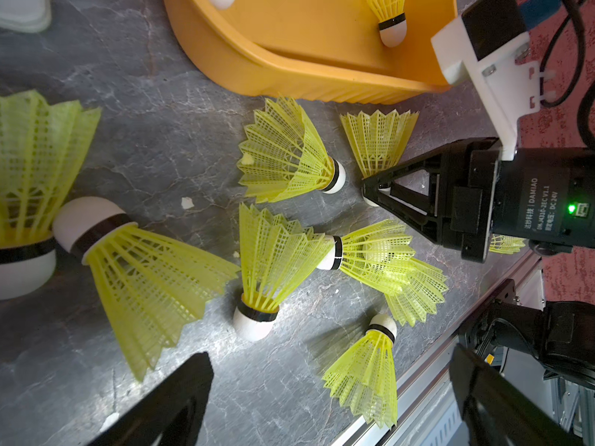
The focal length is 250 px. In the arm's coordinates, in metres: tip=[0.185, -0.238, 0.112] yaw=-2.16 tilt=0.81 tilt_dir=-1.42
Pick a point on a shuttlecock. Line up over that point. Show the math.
Shuttlecock: pixel (36, 136)
Going straight down, the gripper lands at: (256, 312)
Offset right in the picture ≈ -0.089 m
Offset up in the picture ≈ 0.079 m
Picture right, in the arm's axes = (cos(yaw), sin(yaw)) = (cos(-2.16), sin(-2.16)) = (-0.556, -0.831)
Picture up, in the arm's axes = (-sin(yaw), cos(yaw)) = (0.831, -0.556)
Move = offset right · picture right + offset up · picture up = -0.089 · (-0.556, -0.831) + 0.079 · (0.831, -0.556) = (0.115, 0.030) m
New position = tip + move = (0.185, -0.238) + (0.115, 0.030) = (0.300, -0.208) m
Distance to move = √(0.115² + 0.030²) = 0.119 m
Lined up before moving (within 0.02 m)? 0.119 ≥ 0.02, so no
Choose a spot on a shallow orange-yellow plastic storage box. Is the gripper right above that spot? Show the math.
Shallow orange-yellow plastic storage box: pixel (299, 48)
Going straight down, the gripper lands at: (256, 312)
Offset right in the picture ≈ 0.040 m
Offset up in the picture ≈ 0.184 m
Picture right, in the arm's axes = (cos(yaw), sin(yaw)) = (cos(-2.16), sin(-2.16)) = (-0.556, -0.831)
Picture up, in the arm's axes = (-sin(yaw), cos(yaw)) = (0.831, -0.556)
Move = offset right · picture right + offset up · picture up = 0.040 · (-0.556, -0.831) + 0.184 · (0.831, -0.556) = (0.131, -0.136) m
New position = tip + move = (0.185, -0.238) + (0.131, -0.136) = (0.316, -0.374) m
Distance to move = √(0.131² + (-0.136)²) = 0.189 m
Lined up (within 0.02 m)? 0.189 ≥ 0.02, so no
